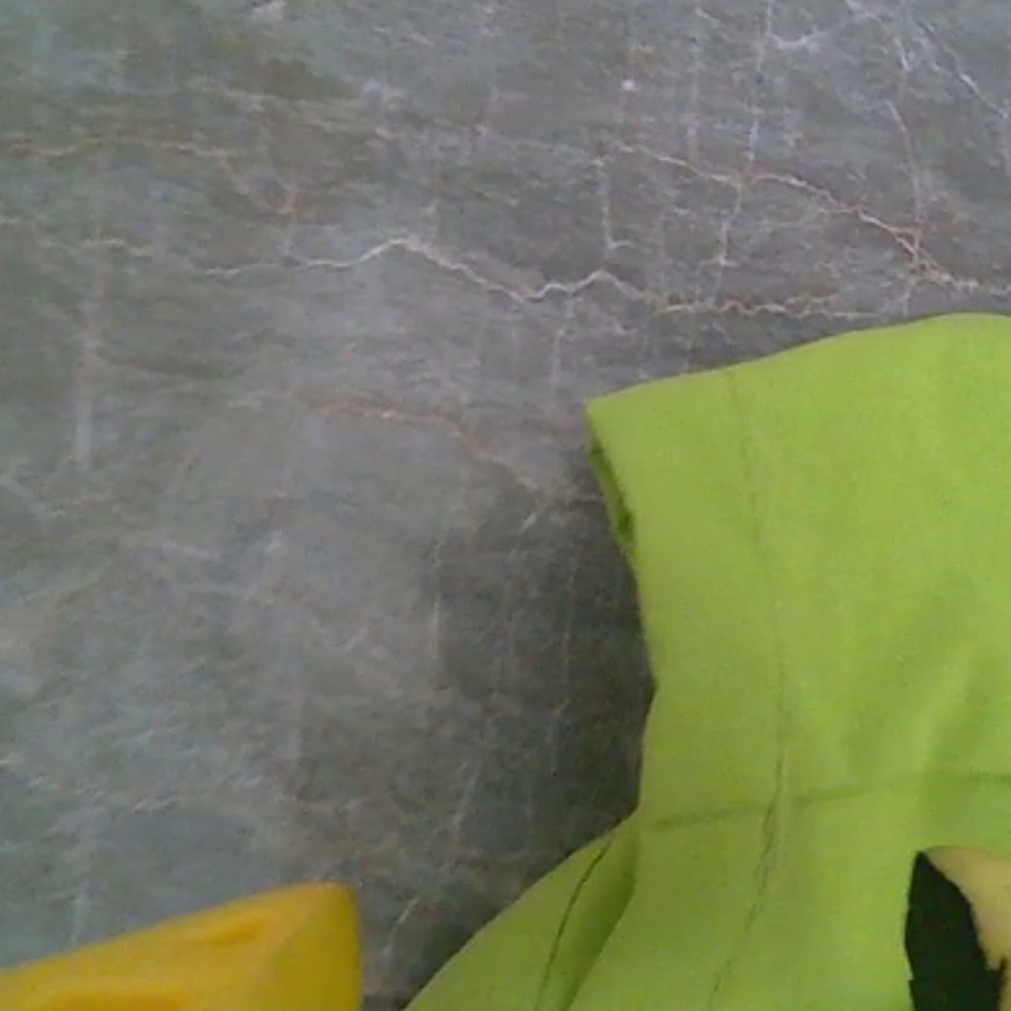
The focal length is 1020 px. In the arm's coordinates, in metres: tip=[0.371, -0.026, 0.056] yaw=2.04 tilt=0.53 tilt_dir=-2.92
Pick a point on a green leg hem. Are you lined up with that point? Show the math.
Green leg hem: pixel (694, 683)
Spot straight below the gripper: (592, 821)
Gap right in the picture ≈ 0.009 m
Gap up in the picture ≈ 0.019 m
Picture right, in the arm's axes = (cos(yaw), sin(yaw)) = (cos(2.04), sin(2.04)) = (-0.452, 0.892)
Picture up, in the arm's axes = (-sin(yaw), cos(yaw)) = (-0.892, -0.452)
Move = gap right × picture right + gap up × picture up = 0.009 × (-0.452, 0.892) + 0.019 × (-0.892, -0.452) = (-0.021, -0.001) m
New position = tip + move = (0.371, -0.026) + (-0.021, -0.001) = (0.350, -0.027) m
Length of the move = √((-0.021)² + (-0.001)²) = 0.021 m
Lined up (within 0.02 m)? 0.021 ≥ 0.02, so no
